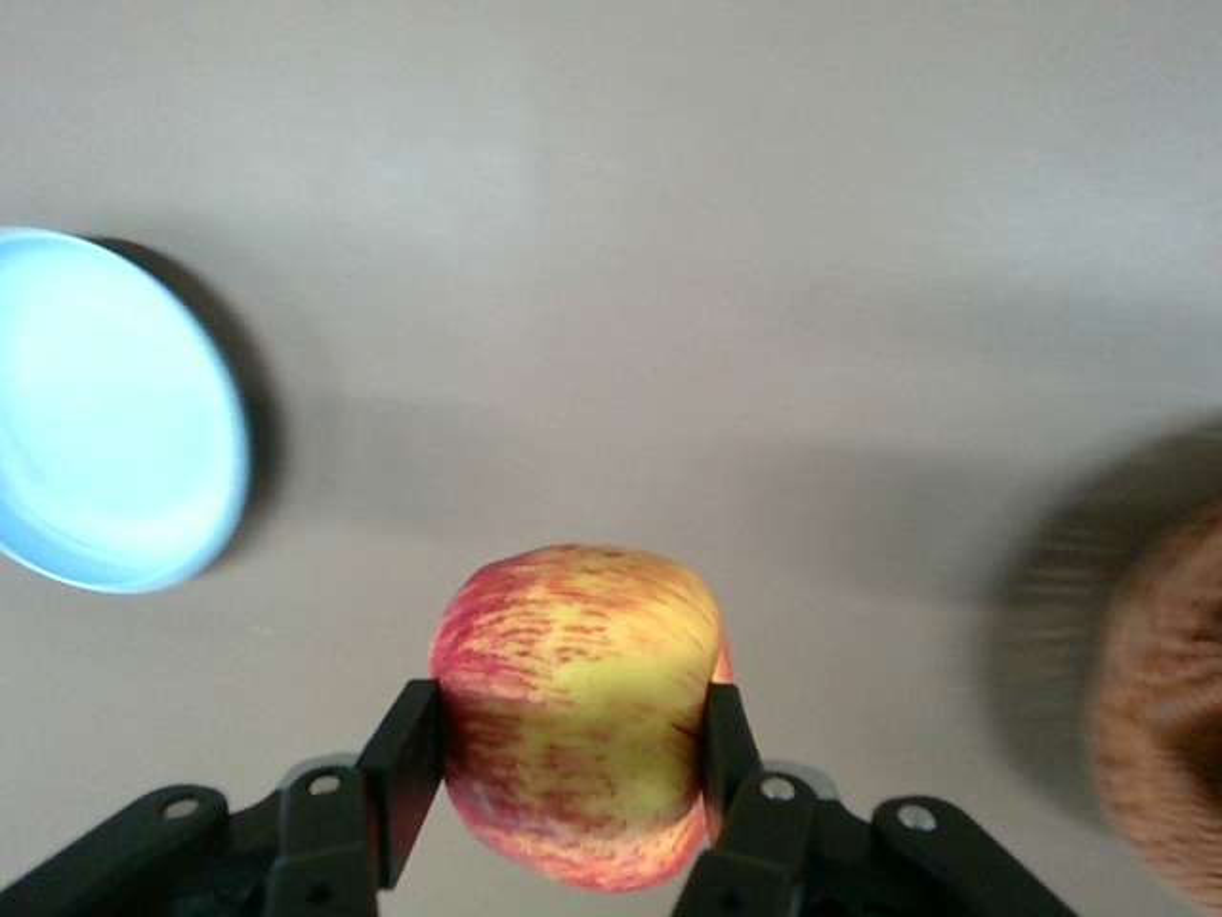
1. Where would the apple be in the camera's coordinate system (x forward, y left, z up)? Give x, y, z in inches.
(5.1, 0.3, -1.9)
